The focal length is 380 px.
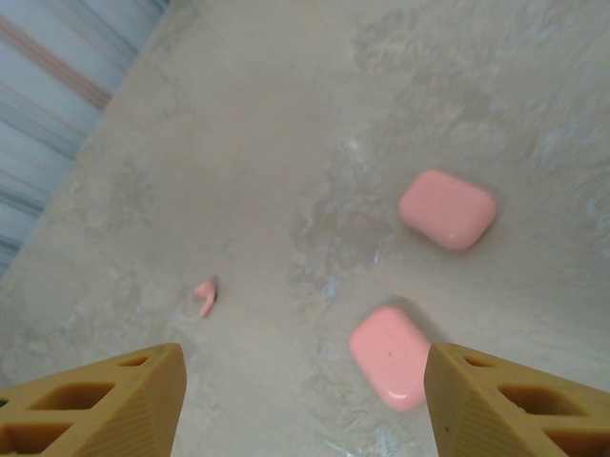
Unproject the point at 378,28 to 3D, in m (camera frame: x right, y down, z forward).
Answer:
(0.077, -0.201, 0.378)

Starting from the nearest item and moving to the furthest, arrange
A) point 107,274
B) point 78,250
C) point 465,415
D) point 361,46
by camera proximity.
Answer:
1. point 465,415
2. point 361,46
3. point 107,274
4. point 78,250

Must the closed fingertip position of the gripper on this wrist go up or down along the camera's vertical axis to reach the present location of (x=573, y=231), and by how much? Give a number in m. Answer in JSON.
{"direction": "up", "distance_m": 0.030}

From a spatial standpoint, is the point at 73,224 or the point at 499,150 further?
the point at 73,224

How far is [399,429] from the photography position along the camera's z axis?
22.8 centimetres

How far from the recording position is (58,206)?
577mm

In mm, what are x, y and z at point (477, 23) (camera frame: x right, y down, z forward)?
(151, -175, 320)

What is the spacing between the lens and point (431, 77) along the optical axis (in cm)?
32.2

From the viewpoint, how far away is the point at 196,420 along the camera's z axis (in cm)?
30.2

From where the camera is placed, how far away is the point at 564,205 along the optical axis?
0.760 feet

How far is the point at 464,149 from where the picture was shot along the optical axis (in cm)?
28.0

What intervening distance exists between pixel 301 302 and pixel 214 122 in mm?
267

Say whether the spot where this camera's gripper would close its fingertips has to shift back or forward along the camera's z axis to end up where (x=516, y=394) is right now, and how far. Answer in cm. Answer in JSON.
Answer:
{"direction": "back", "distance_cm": 2.2}

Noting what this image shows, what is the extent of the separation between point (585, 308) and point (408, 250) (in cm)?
10.7

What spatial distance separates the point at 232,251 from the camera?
356 millimetres

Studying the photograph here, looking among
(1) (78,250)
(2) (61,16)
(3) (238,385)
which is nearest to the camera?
(3) (238,385)

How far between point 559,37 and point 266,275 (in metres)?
0.292

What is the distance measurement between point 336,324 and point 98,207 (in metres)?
0.400

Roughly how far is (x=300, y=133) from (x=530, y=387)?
12.97 inches

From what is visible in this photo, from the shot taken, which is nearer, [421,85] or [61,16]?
[421,85]

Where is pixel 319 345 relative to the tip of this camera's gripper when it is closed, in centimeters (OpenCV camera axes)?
(1.2, 5.4, 18.2)

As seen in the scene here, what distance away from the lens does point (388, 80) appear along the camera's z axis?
0.345m

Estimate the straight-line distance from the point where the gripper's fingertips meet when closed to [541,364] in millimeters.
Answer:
178

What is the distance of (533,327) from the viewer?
0.215 meters

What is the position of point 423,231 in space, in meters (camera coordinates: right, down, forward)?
(0.083, 0.004, 0.256)

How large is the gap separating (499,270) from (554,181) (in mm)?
69

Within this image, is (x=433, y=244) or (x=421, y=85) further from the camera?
(x=421, y=85)
